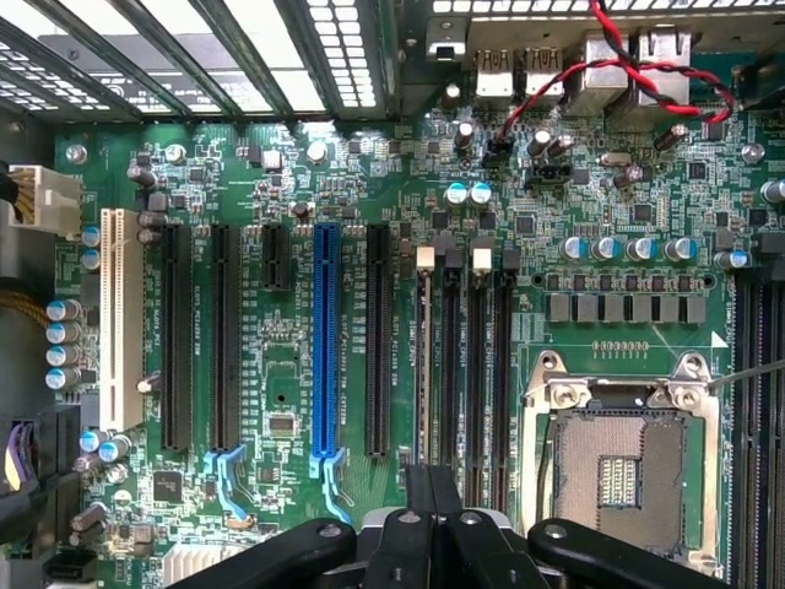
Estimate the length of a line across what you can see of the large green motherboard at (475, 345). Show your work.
Physical span ≈ 23.8 cm
Opposite edges: (143, 351), (734, 341)
Span in pixels = √((734 − 143)² + (351 − 341)²) = 591 px
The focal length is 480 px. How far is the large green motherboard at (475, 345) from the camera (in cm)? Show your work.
Depth = focal length × physical span / span in pixels = 480 × 23.8 / 591 = 19.3 cm
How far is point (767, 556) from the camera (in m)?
0.187
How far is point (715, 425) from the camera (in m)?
0.187
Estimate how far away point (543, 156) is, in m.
0.190
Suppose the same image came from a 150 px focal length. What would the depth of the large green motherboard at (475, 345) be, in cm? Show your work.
Depth = focal length × physical span / span in pixels = 150 × 23.8 / 591 = 6.0 cm
